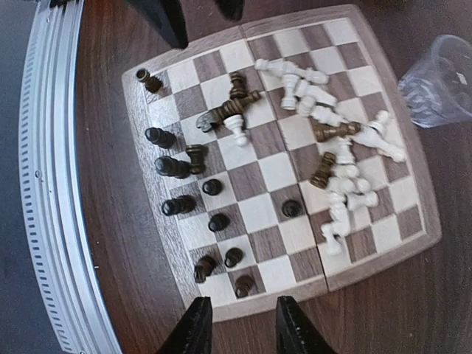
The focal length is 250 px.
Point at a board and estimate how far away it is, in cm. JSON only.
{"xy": [262, 173], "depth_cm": 22.7}
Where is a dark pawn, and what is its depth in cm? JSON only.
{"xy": [161, 138], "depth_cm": 21.2}
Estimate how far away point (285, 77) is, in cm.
21.6
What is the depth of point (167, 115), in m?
0.239
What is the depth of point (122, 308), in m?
0.260
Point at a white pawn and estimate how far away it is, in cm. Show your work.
Location: (234, 122)
Opposite edges: (231, 116), (245, 144)
Apparent size = sqrt((245 - 231)**2 + (144 - 116)**2) = 31 px
Physical size ~ 2.7 cm
Distance = focal length * physical size / apparent size = 250 * 2.7 / 31 = 21.8 cm
